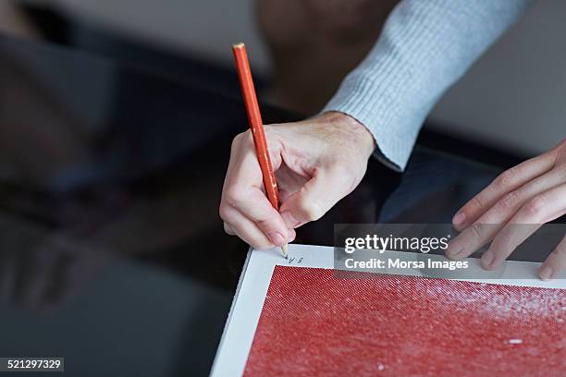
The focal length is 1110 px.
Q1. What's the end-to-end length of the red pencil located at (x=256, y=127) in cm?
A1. 15.5

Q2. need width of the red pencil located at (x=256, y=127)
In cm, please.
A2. 0.8

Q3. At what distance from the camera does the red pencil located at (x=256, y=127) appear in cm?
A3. 79.7

